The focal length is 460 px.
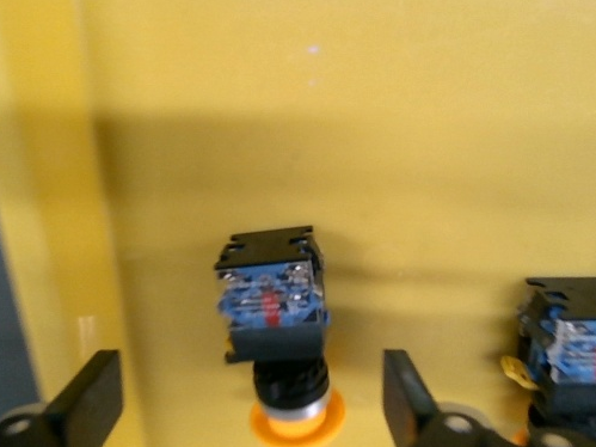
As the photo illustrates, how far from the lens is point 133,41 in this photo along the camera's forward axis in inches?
6.05

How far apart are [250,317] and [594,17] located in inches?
5.76

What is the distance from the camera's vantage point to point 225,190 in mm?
174

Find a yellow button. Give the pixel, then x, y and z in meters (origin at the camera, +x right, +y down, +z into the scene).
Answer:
(276, 329), at (-0.008, 0.036, 0.161)

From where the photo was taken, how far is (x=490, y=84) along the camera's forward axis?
155 millimetres

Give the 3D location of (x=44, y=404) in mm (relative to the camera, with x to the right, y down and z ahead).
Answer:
(-126, 90, 226)

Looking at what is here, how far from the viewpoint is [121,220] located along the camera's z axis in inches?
7.09

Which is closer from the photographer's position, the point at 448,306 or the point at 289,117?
the point at 289,117

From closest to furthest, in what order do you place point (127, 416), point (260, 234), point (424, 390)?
point (424, 390) → point (260, 234) → point (127, 416)

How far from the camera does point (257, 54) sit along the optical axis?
0.154 meters

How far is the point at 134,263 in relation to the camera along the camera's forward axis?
18.8 centimetres

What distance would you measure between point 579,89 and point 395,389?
0.114m

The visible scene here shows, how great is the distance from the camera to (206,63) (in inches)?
6.15

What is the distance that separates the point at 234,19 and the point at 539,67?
0.333 feet

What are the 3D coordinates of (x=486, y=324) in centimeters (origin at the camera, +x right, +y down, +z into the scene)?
(7.6, 4.1, 19.2)

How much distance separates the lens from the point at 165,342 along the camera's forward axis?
0.203m

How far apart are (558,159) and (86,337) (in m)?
0.189

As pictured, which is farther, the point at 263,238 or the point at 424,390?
the point at 263,238
